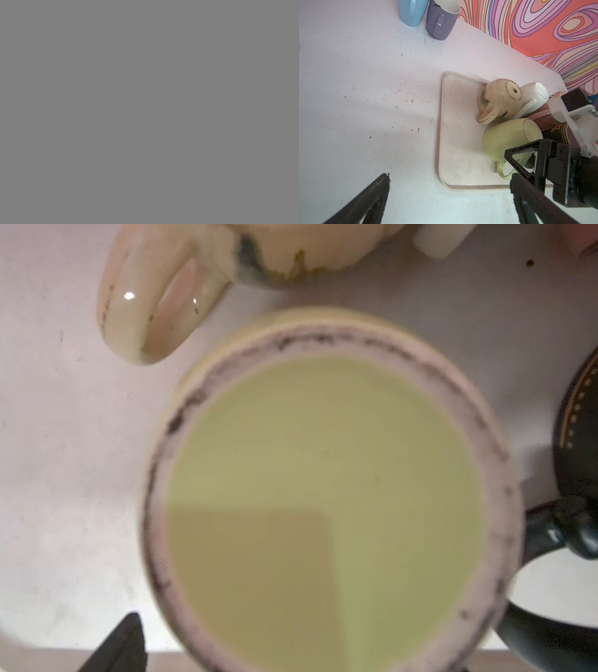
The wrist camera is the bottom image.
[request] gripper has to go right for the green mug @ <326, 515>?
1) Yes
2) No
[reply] 1) Yes
